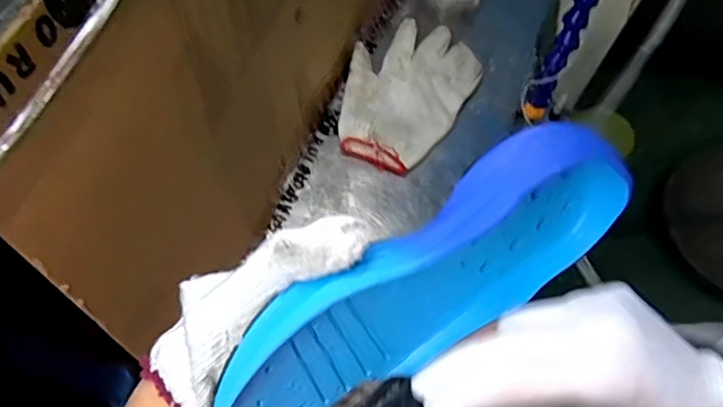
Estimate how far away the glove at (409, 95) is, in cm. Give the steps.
Edge pixels: (444, 25), (360, 159)
Real size: about 17.2 cm
Apparent size = sqrt((444 - 360)^2 + (159 - 25)^2) = 158 px
Focal length: about 580 px
Distance = focal length * real size / apparent size = 580 * 17.2 / 158 = 63.1 cm
